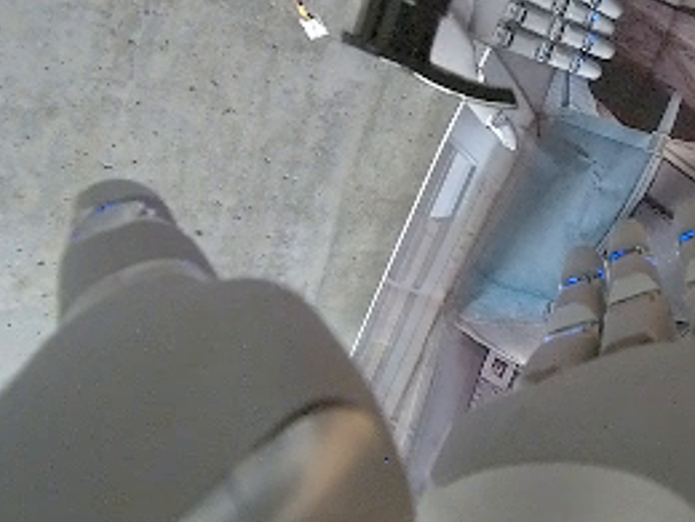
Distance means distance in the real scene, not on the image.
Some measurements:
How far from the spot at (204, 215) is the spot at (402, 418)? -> 473 mm
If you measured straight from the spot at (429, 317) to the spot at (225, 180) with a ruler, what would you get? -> 389 mm
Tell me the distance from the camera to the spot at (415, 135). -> 1099 mm
